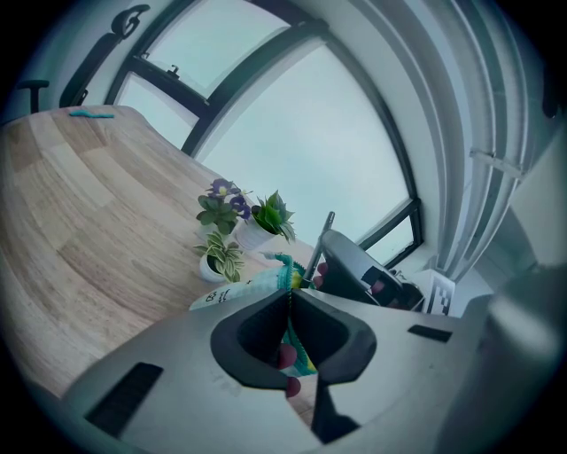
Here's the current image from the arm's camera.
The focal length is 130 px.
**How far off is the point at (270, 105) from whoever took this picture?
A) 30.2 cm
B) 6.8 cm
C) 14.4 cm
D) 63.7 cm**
D

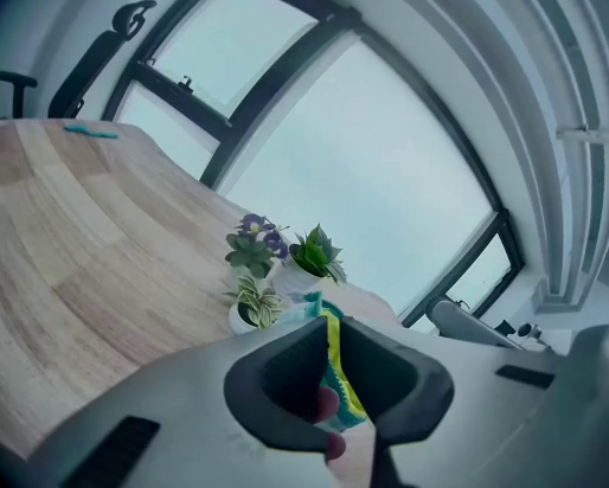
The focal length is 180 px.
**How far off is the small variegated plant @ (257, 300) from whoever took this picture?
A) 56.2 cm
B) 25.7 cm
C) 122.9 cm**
B

